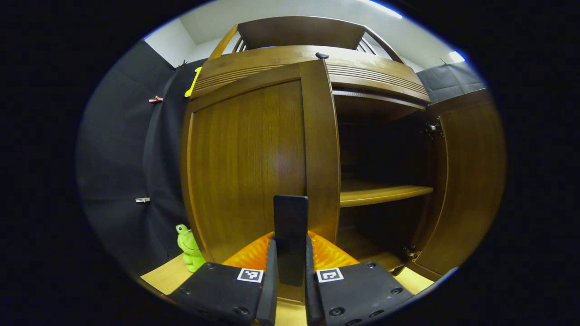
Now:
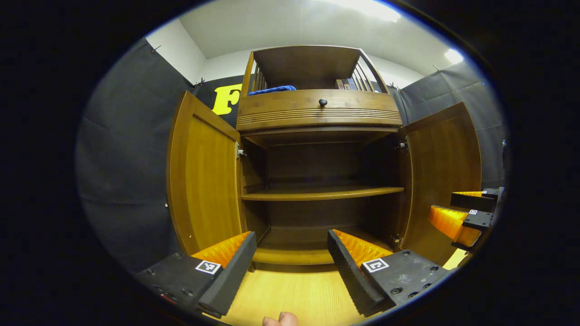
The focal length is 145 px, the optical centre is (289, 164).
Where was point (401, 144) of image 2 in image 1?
[431, 126]
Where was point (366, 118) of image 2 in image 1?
[385, 85]
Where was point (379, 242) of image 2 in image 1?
[384, 254]
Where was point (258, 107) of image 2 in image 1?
[224, 67]
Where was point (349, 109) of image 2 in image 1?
[359, 69]
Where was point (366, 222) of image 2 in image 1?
[368, 227]
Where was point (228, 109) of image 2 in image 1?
hidden
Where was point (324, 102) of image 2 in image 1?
[324, 56]
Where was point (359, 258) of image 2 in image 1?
on the gripper
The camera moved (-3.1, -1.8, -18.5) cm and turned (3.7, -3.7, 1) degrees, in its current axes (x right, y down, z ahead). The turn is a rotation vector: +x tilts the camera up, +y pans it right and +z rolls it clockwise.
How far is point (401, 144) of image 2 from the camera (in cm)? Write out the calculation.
In image 1: (431, 126)
Lens distortion: too large to triangulate
Depth by eye ≈ 36.9 cm
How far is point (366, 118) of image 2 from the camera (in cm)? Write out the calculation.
In image 1: (385, 85)
Lens distortion: too large to triangulate
Depth by eye ≈ 39.9 cm
